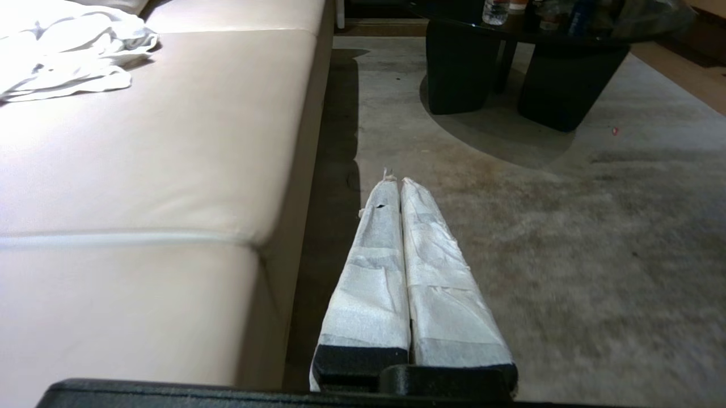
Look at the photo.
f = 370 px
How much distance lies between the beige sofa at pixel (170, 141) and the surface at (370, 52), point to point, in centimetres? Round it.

163 cm

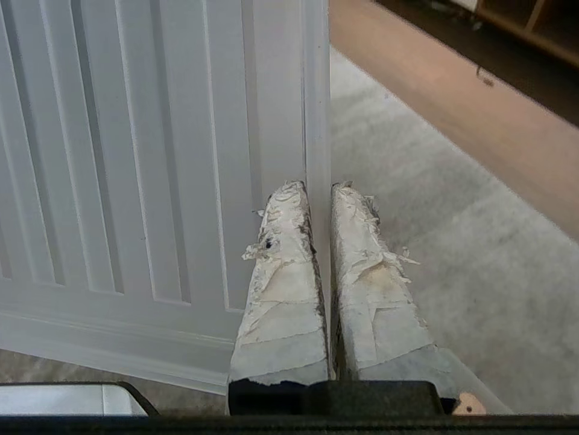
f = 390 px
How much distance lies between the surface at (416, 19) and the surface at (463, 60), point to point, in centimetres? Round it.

29 cm

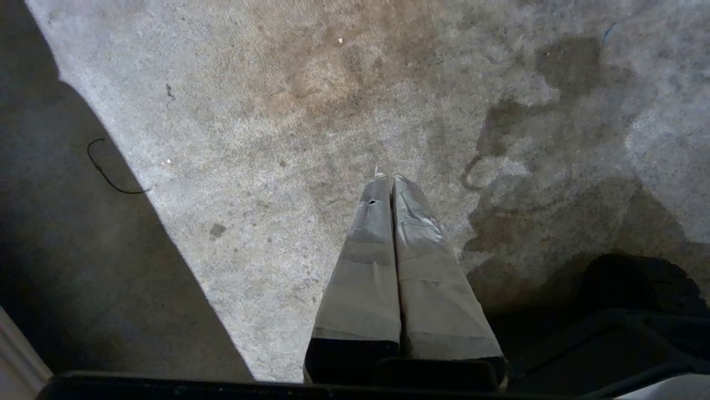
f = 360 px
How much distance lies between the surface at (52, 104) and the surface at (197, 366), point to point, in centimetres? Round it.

43 cm

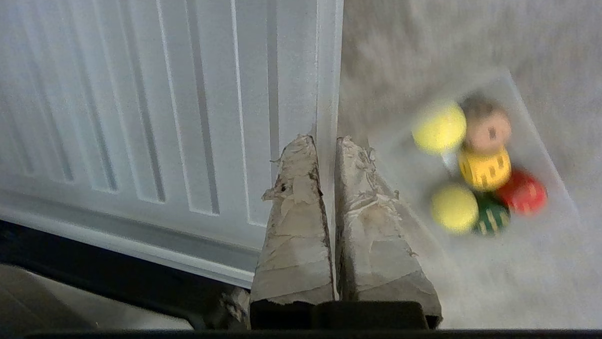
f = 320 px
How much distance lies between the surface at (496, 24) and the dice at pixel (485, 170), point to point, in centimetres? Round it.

18 cm

